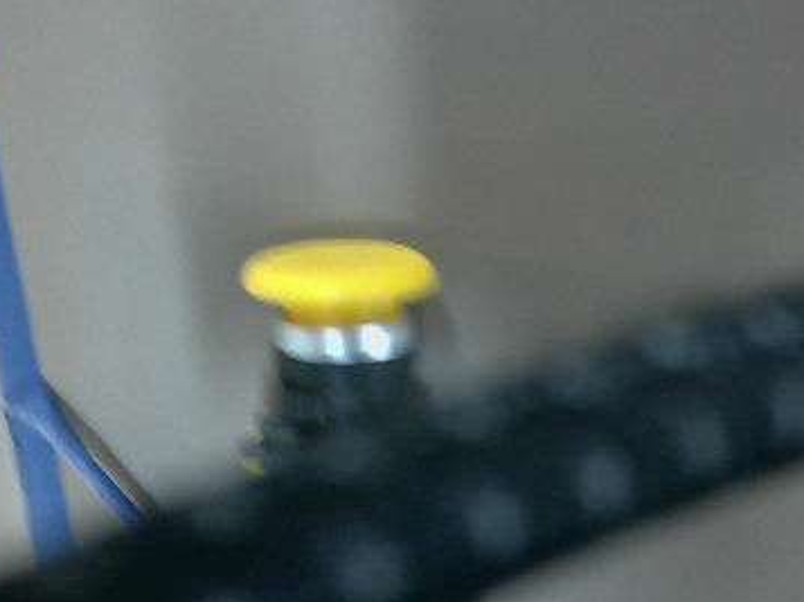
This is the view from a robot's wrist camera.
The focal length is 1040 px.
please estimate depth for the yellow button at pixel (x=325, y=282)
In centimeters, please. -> Approximately 20.3cm.
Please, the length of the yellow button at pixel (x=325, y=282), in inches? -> I make the yellow button at pixel (x=325, y=282) about 1.6in.
